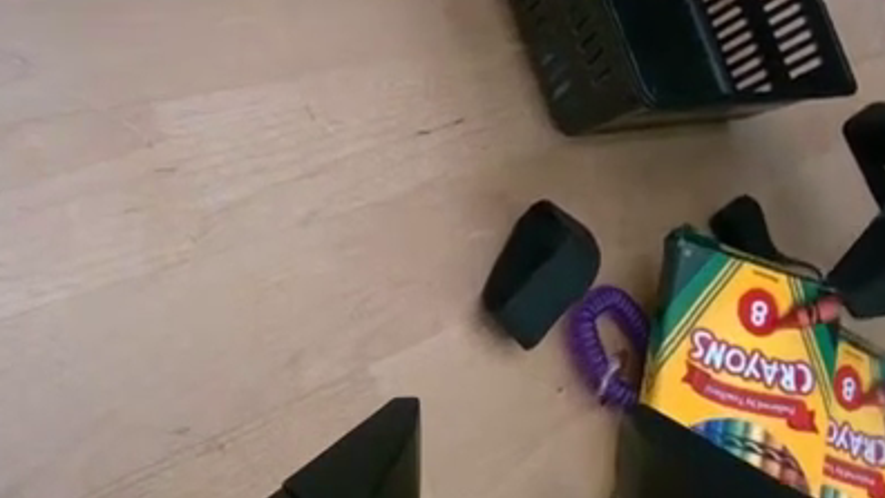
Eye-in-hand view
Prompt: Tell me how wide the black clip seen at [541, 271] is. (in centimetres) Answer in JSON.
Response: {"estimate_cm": 3.4}

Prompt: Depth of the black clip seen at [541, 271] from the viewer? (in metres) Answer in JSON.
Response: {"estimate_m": 0.249}

